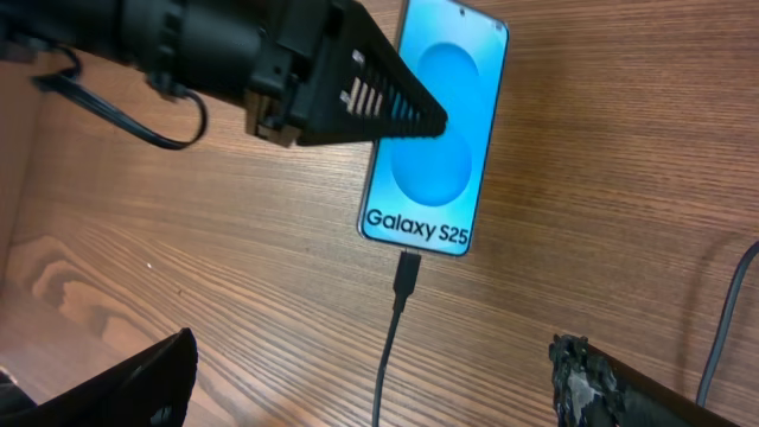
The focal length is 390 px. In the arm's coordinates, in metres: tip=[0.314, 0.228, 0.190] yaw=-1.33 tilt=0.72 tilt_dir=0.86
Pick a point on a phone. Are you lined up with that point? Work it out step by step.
Phone: at (418, 214)
Going straight down, the gripper lands at: (504, 297)
Offset right in the image ≈ -0.033 m
Offset up in the image ≈ 0.051 m
Image right, in the arm's axes = (cos(yaw), sin(yaw)) = (cos(-1.33), sin(-1.33)) = (0.238, -0.971)
Image up, in the arm's axes = (-sin(yaw), cos(yaw)) = (0.971, 0.238)
Move = offset right * image right + offset up * image up = -0.033 * (0.238, -0.971) + 0.051 * (0.971, 0.238) = (0.042, 0.044) m
New position = tip + move = (0.314, 0.228) + (0.042, 0.044) = (0.356, 0.272) m
Distance to move = sqrt(0.042^2 + 0.044^2) = 0.061 m
Lined up (within 0.02 m)? 0.061 >= 0.02, so no
